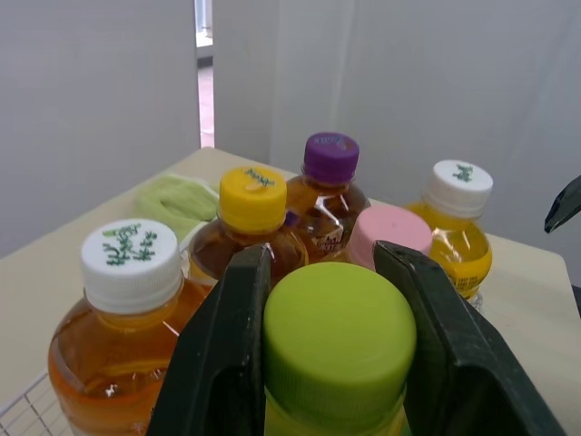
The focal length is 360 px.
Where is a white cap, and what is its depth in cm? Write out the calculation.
Position in the image: (132, 261)
Edge pixels: (126, 219), (136, 313)
Size in pixels = √((136 - 126)² + (313 - 219)²) = 95 px
Actual size ≈ 3.2 cm
Distance from the camera = focal length × actual size / size in pixels = 360 × 3.2 / 95 = 12.1 cm
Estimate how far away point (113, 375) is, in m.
0.119
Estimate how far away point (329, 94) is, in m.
0.954
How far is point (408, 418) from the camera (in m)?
0.068
